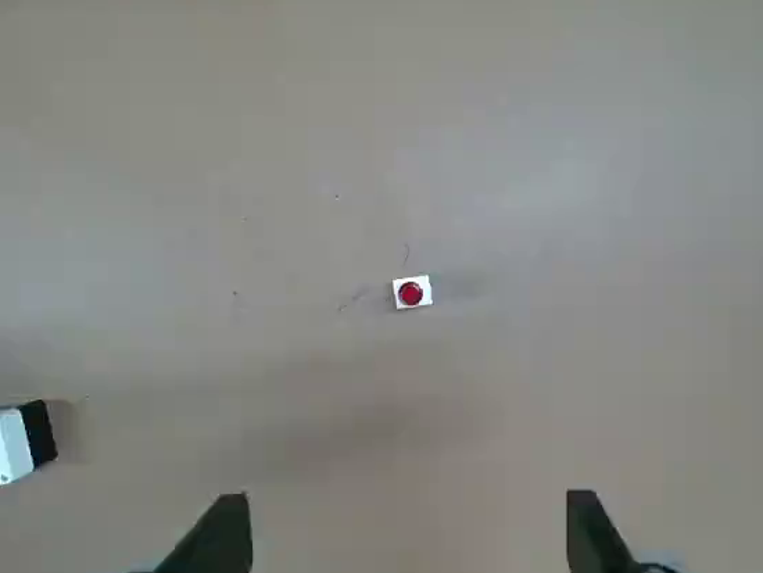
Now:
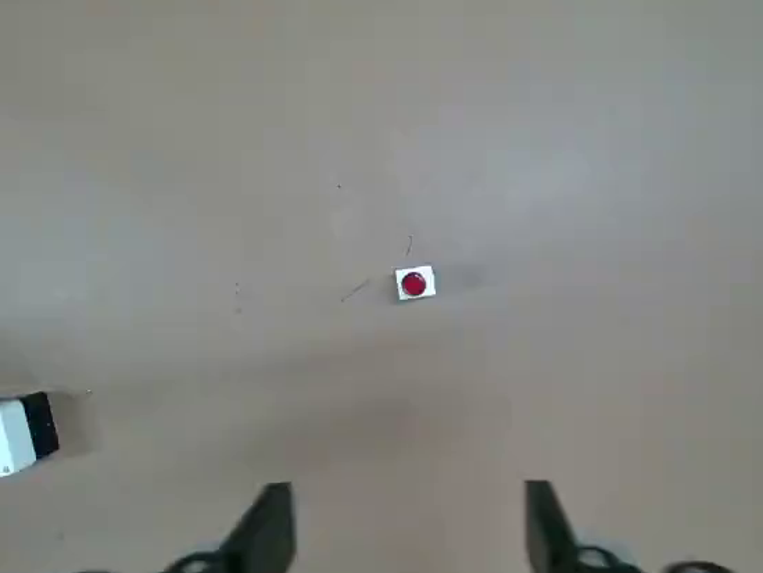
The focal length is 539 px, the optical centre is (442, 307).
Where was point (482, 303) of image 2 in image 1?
[478, 312]
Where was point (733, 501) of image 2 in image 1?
[730, 510]
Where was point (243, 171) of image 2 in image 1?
[242, 181]
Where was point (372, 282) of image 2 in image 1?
[369, 292]
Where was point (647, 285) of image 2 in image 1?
[642, 294]
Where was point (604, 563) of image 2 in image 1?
on the gripper
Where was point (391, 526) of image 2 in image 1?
[388, 535]
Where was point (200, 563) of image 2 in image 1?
on the gripper
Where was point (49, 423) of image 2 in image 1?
[46, 432]
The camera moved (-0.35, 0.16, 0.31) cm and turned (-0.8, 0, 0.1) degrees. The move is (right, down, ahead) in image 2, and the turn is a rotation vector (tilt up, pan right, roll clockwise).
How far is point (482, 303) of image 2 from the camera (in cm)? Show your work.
Same point in image 1: (478, 312)
Lens distortion: small
Without the rotation = (478, 312) rotated by (0.8, 0, -0.1) degrees = (478, 304)
Parallax in x = 478 - 482 = -4 px, too small to triangulate
Estimated depth ≈ 59.2 cm
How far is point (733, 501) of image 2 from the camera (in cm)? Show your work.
Same point in image 1: (730, 510)
Lens distortion: small
Without the rotation = (730, 510) rotated by (0.8, 0, -0.1) degrees = (729, 501)
Parallax in x = 729 - 733 = -4 px, too small to triangulate
Estimated depth ≈ 61.4 cm
